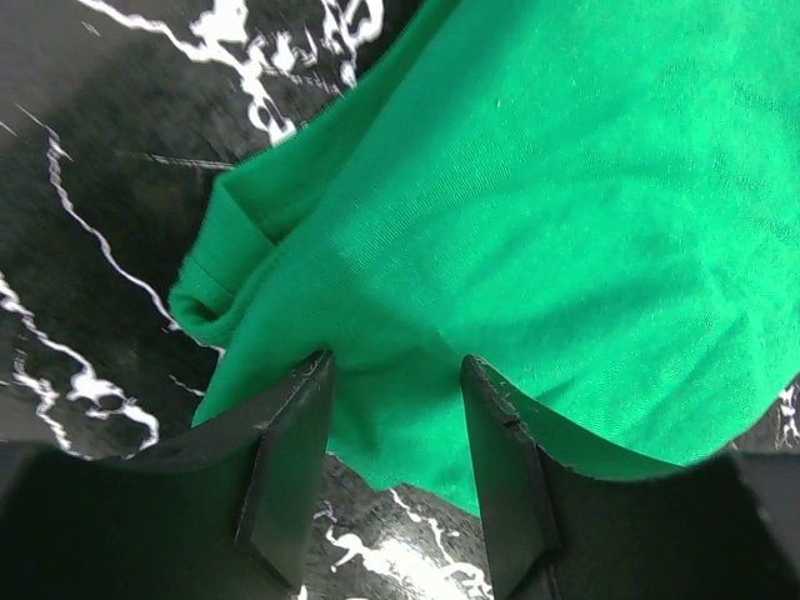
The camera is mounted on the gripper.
Check: the green t-shirt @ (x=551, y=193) lies to the left of the end effector?
nope

Teleop check — nudging the hand 8 centimetres forward, would it still be short of the green t-shirt?
nope

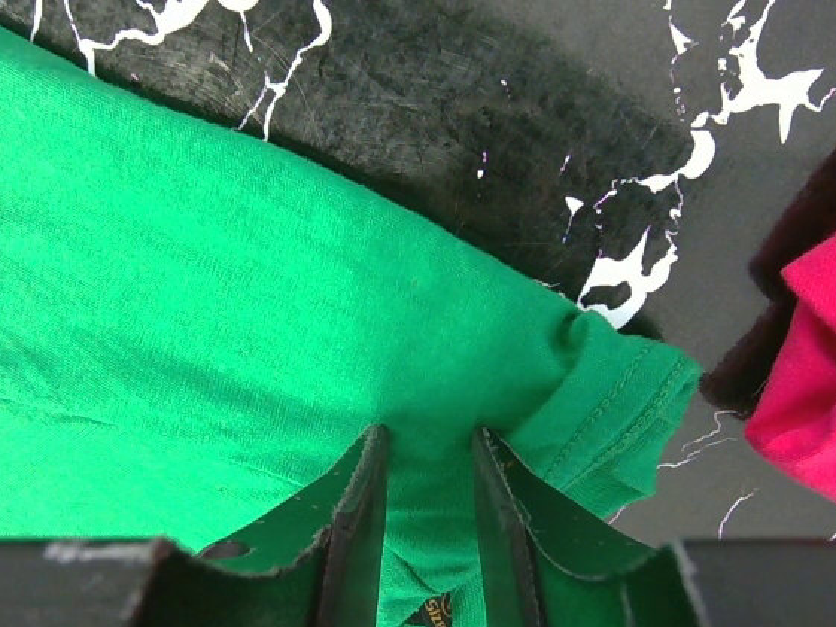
Check: the green t-shirt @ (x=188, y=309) lies to the left of the end effector?
yep

Teleop check — nudging the hand 1 centimetre forward, would it still be short of the green t-shirt?
yep

